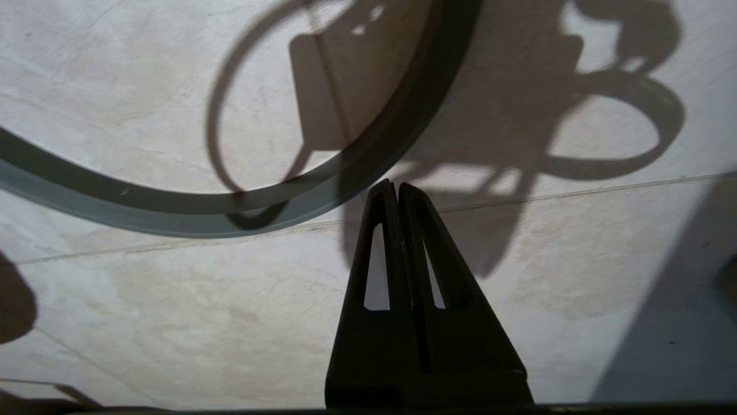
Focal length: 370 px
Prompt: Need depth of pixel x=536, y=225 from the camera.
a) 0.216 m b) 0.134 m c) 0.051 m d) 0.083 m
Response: a) 0.216 m

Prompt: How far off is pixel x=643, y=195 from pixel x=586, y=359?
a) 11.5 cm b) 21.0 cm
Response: b) 21.0 cm

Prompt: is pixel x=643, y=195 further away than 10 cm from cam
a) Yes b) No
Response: a) Yes

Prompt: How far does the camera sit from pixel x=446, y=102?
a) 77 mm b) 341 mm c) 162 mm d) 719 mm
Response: c) 162 mm

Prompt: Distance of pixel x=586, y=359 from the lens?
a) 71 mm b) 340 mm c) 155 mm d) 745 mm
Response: b) 340 mm

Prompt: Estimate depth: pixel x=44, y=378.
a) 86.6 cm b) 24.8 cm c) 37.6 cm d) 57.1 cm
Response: c) 37.6 cm

